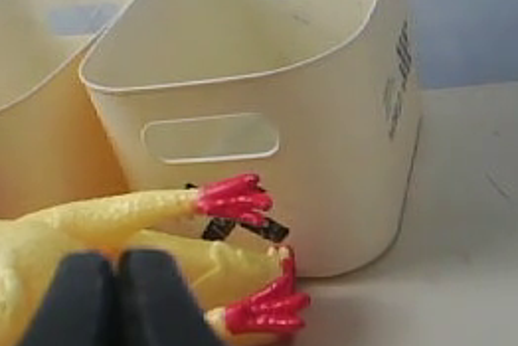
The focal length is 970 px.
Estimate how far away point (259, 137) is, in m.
0.531
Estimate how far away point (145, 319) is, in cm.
9.6
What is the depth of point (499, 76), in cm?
84.8
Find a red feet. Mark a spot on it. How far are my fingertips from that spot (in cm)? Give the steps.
Where the fingertips would meet: at (128, 335), depth ≈ 12.0 cm
Red feet: at (234, 200), depth ≈ 45.5 cm
Ahead = object depth - fingertip depth = 45.5 - 12.0 = 33.5 cm
Right of the fingertips ≈ 5.4 cm
Down from the fingertips ≈ 3.1 cm
Distance = sqrt(ahead^2 + right^2 + down^2) = sqrt(33.5^2 + 5.4^2 + 3.1^2) = 34.1 cm
